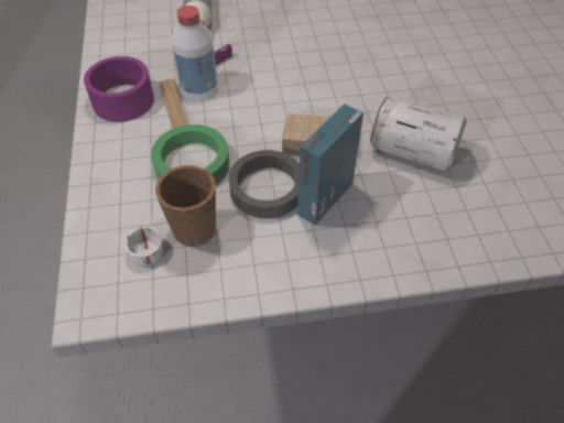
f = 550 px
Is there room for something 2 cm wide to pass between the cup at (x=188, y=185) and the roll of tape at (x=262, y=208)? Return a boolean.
true

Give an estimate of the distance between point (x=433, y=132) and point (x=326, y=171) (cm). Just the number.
17

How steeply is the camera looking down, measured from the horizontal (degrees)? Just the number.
52

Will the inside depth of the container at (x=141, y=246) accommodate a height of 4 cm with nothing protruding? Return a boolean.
false

